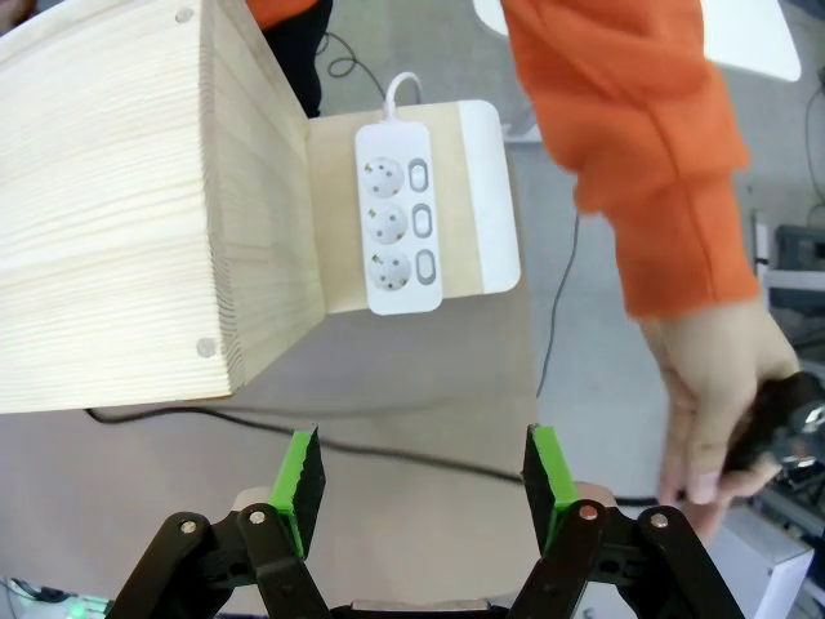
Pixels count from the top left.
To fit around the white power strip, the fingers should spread 6.7 cm.
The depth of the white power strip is 40.4 cm.
